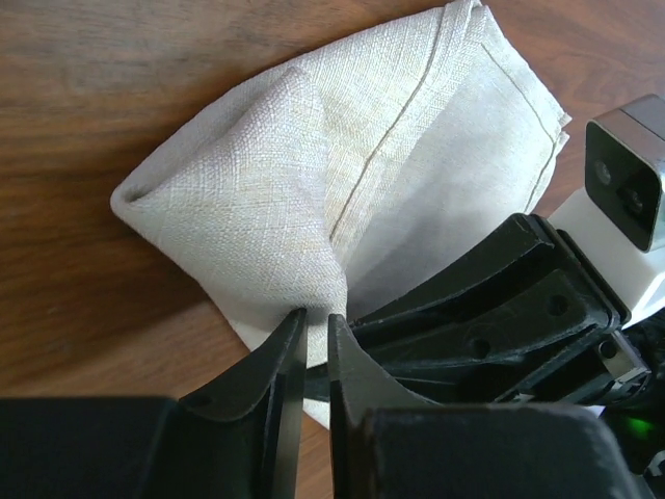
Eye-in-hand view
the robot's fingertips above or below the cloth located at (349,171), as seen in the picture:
below
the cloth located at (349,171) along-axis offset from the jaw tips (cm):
5.7
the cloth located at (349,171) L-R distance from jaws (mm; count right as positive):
13
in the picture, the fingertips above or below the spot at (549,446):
above
